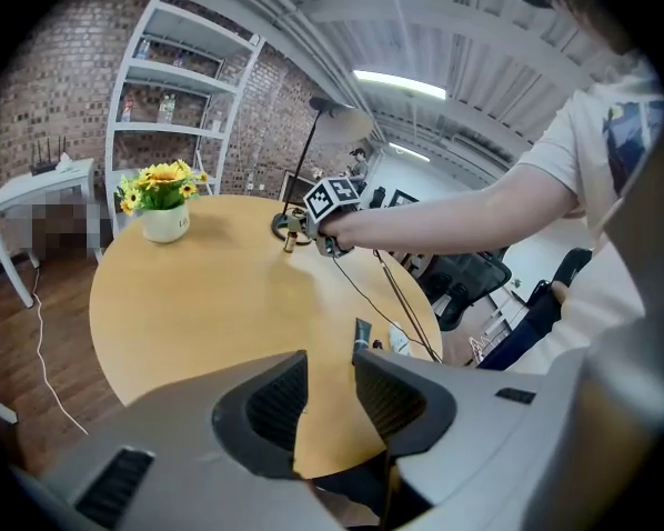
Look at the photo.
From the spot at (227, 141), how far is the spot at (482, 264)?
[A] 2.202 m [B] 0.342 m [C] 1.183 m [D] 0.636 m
[A] 2.202 m
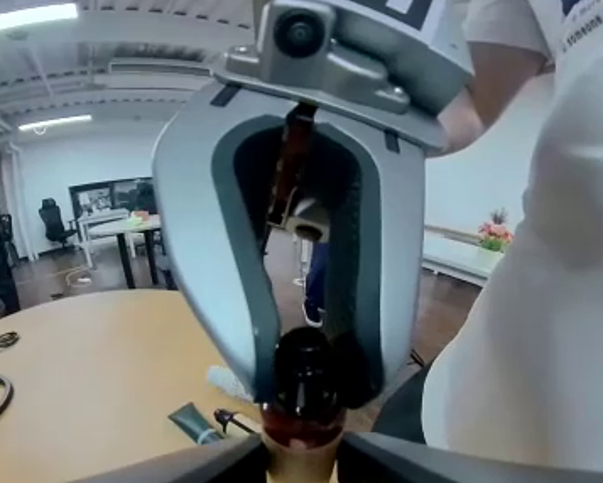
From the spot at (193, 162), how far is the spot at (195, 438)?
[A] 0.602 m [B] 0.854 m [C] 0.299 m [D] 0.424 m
[C] 0.299 m
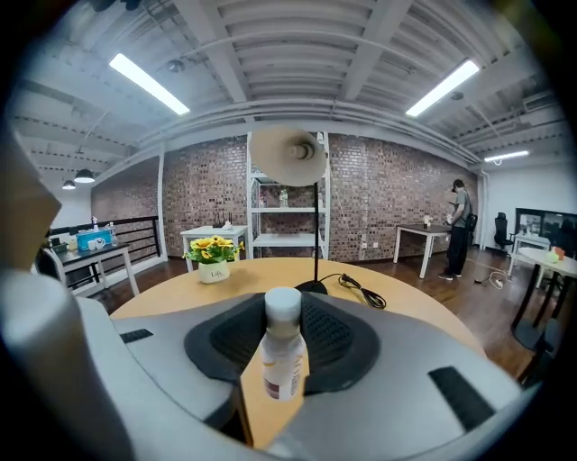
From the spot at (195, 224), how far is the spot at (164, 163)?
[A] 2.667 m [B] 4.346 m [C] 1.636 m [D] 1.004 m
[C] 1.636 m
